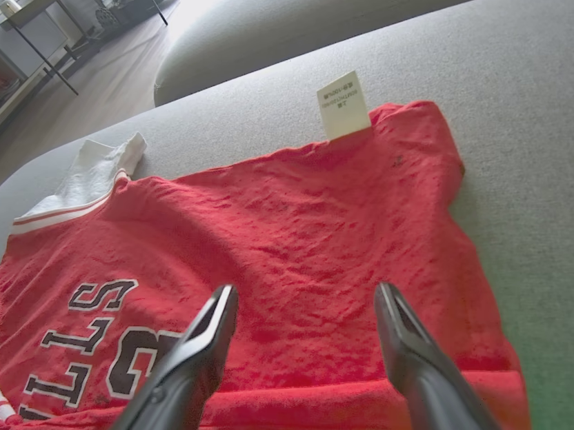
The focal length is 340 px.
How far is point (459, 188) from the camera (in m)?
0.176
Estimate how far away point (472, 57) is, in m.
0.232
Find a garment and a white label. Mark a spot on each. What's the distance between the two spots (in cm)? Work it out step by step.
Garment: at (310, 222), depth ≈ 19.5 cm
White label: at (341, 101), depth ≈ 19.5 cm
Offset in the image plane ≈ 7.2 cm
Depth offset = 19.5 - 19.5 = 0.0 cm
Total distance = sqrt(offset in the image plane^2 + depth offset^2) = sqrt(7.2^2 + 0.0^2) = 7.2 cm
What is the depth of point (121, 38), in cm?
236.0
